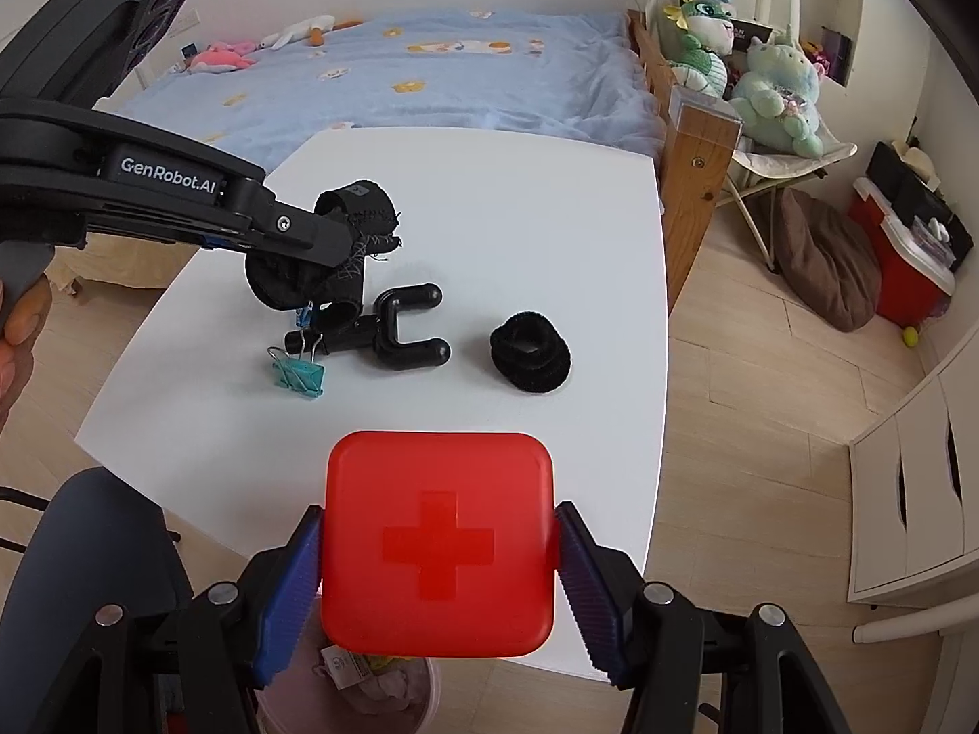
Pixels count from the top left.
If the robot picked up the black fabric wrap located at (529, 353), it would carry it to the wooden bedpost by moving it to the right in the frame.
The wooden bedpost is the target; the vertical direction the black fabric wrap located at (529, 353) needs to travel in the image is up.
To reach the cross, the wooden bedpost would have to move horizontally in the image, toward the left.
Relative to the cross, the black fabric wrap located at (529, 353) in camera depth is farther.
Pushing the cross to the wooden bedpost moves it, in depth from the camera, farther
